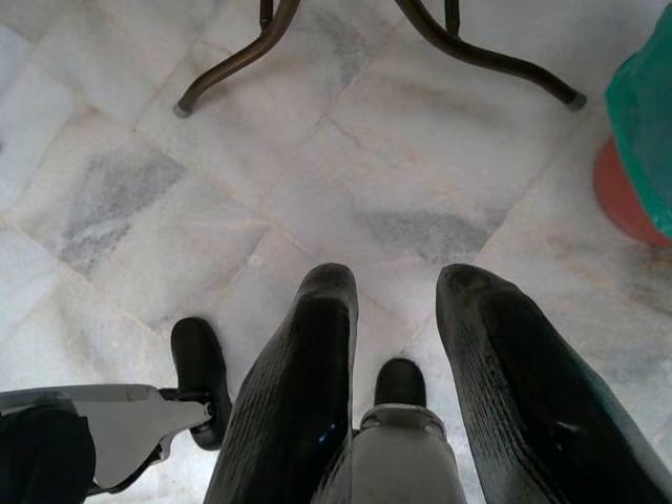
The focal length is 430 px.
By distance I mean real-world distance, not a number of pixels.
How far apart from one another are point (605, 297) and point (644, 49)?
323 millimetres

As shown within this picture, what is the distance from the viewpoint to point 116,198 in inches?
28.59

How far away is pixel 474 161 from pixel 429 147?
0.232 feet

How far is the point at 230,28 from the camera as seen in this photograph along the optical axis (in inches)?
29.01

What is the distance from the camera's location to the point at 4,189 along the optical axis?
76.1cm

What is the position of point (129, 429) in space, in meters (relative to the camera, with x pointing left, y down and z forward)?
(0.190, 0.167, 0.390)

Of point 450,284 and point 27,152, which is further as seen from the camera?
point 27,152

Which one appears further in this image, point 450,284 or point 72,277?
point 72,277

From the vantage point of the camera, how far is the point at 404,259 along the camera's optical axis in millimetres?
647

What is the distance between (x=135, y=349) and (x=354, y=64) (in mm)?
584

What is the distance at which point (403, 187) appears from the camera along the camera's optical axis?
66.4cm

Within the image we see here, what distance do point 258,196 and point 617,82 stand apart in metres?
0.509

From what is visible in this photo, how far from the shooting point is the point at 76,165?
2.449 feet

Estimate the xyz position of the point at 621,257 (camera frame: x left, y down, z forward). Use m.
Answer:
(-0.412, 0.013, 0.611)

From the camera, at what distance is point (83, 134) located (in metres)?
0.753

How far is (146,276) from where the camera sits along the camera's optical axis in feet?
2.289

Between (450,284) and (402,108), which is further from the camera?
(402,108)

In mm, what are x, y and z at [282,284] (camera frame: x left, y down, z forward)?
(83, 56, 665)

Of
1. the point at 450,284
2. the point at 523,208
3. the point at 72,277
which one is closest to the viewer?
the point at 450,284

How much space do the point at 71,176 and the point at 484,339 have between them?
2.774 feet

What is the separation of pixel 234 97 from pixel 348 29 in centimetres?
22.2

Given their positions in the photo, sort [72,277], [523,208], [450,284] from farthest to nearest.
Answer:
[72,277], [523,208], [450,284]

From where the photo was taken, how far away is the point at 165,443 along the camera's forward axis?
1.490ft
